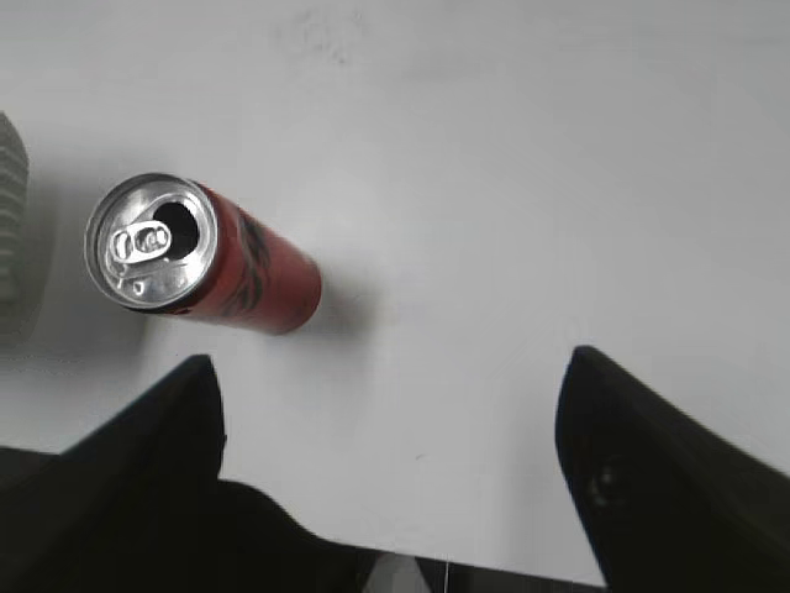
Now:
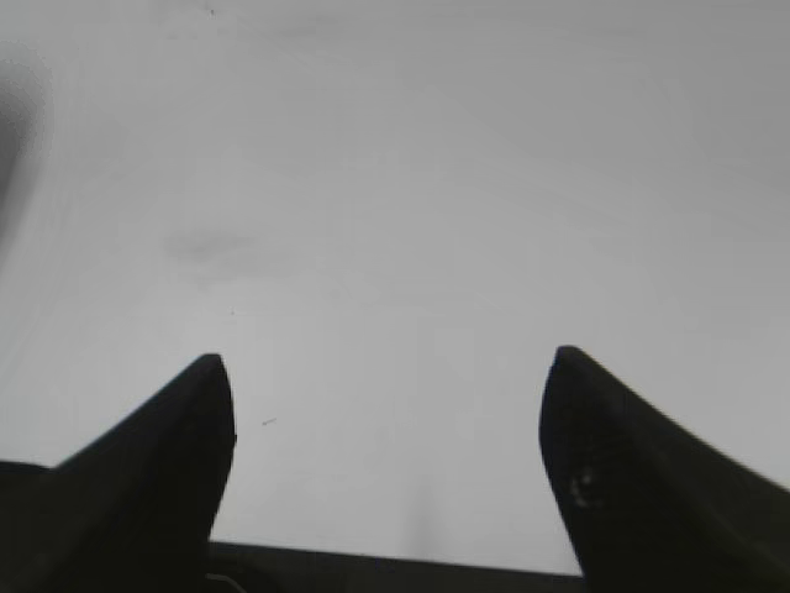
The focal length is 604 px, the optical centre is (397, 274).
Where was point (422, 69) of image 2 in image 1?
[549, 101]
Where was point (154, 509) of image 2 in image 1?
on the gripper
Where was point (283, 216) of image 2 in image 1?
[422, 265]
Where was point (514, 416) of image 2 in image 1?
hidden
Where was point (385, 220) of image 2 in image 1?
[515, 266]
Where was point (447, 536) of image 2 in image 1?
[576, 555]
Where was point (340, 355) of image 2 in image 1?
[478, 395]
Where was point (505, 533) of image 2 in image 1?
hidden
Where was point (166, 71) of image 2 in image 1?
[309, 124]
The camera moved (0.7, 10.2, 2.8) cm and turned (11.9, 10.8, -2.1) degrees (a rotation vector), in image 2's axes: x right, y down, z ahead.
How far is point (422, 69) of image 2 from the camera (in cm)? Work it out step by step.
Same point in image 1: (549, 101)
Lens distortion: small
Corrected for the turn = (549, 101) rotated by (-11.9, -10.8, 2.1) degrees = (432, 237)
Disparity in y = 237 - 69 = 168 px
Pixels from centre = 237 - 274 = -37 px
Depth = (focal length * move down - pixels from centre * move ahead) / disparity = (604 * 10.2 - (-37) * 2.8) / 168 = (6160.8 - (-103.6)) / 168 = 6264.4 / 168 = 37.3 cm
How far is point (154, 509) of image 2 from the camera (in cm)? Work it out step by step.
Same point in image 1: it moves with the camera, so can't triangulate
Depth: about 8.1 cm
